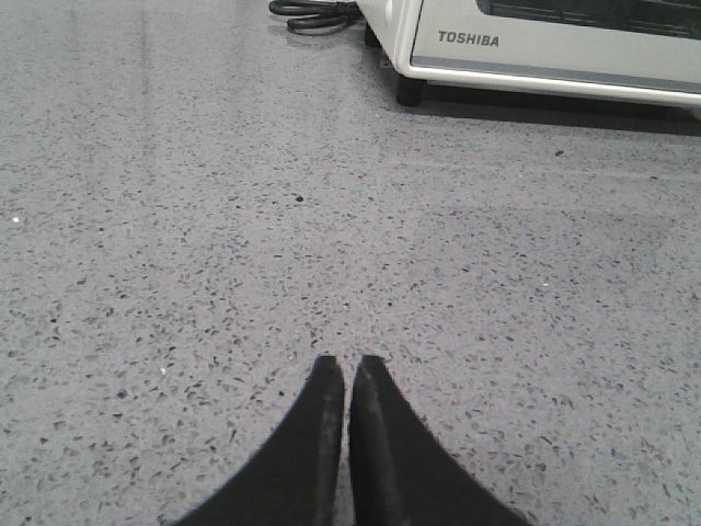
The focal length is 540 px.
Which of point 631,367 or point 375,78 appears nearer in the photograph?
point 631,367

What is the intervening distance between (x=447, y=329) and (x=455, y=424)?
0.041 meters

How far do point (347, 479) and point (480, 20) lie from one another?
299mm

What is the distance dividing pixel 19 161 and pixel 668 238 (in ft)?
1.033

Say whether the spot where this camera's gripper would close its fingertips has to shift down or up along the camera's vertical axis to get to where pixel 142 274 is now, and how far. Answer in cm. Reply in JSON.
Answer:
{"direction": "up", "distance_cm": 2.1}

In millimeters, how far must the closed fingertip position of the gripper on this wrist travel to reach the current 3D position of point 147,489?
62

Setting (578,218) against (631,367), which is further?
(578,218)

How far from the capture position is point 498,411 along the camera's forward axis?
17.1 cm

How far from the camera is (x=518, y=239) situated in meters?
0.254

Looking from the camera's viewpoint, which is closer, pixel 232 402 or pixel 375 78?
pixel 232 402

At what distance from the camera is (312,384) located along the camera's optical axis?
3.80 inches

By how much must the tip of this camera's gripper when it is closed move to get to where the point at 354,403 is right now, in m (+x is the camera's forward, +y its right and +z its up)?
(-0.011, 0.001, 0.001)

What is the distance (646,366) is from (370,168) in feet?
0.530

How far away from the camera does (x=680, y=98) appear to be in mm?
363

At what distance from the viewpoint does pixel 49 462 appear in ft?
0.456

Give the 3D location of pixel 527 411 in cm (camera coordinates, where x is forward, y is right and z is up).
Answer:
(17.2, 5.6, -5.4)

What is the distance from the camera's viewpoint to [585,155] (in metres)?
0.346

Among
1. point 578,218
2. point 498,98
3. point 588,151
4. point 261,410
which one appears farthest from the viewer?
point 498,98

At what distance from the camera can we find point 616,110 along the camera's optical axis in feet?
1.403

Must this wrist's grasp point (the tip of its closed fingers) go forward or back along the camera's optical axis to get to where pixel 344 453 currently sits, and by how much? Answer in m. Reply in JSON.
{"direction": "back", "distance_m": 0.020}

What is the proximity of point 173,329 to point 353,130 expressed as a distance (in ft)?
0.623

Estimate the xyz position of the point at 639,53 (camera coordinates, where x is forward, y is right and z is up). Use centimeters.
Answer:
(35.6, 18.8, 12.3)

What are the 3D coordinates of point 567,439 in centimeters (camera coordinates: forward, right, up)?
(16.5, 6.6, -6.0)

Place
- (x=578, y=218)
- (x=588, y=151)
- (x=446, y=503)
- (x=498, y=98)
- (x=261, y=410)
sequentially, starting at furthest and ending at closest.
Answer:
(x=498, y=98), (x=588, y=151), (x=578, y=218), (x=261, y=410), (x=446, y=503)

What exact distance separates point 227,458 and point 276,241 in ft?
0.328

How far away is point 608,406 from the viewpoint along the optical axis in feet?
0.585

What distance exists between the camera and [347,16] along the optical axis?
53.6 centimetres
